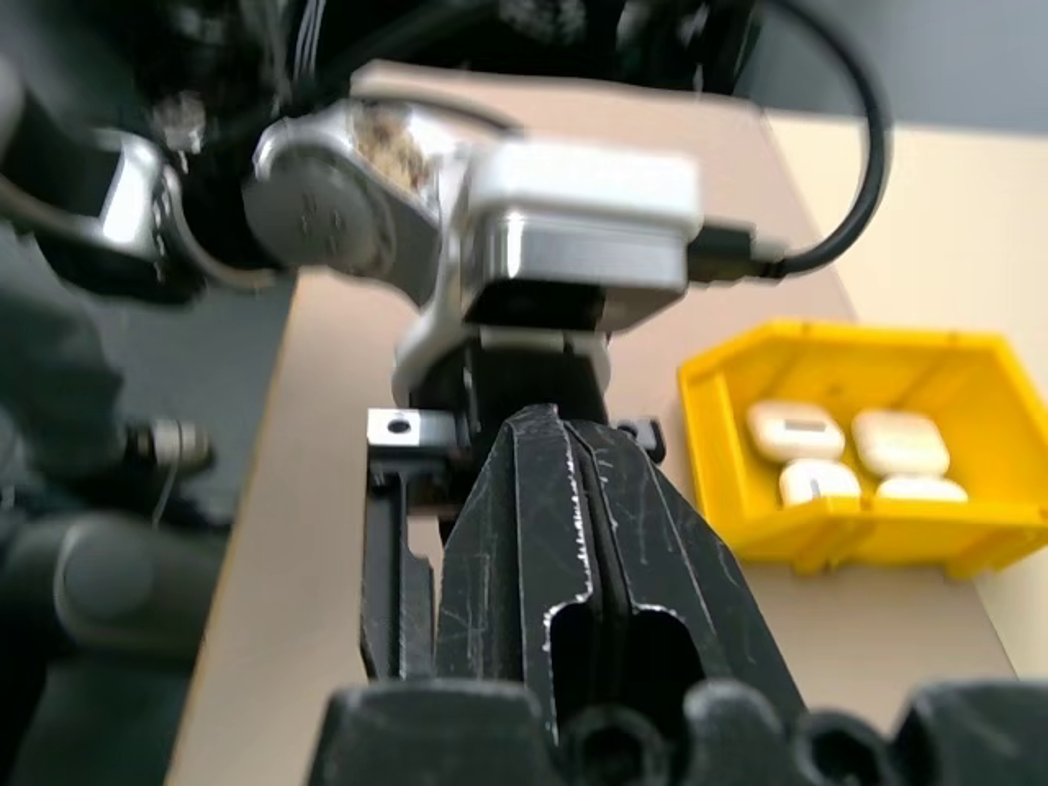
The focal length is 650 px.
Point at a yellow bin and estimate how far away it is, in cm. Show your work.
Location: (962, 380)
Edge pixels: (859, 562), (867, 328)
Size in the image = sqrt((867 - 859)^2 + (562 - 328)^2) = 234 px
True size: about 12.4 cm
Depth = focal length * true size / size in the image = 650 * 12.4 / 234 = 34.4 cm
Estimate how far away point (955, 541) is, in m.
0.320
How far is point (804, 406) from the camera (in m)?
0.370
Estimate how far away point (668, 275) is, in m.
0.124
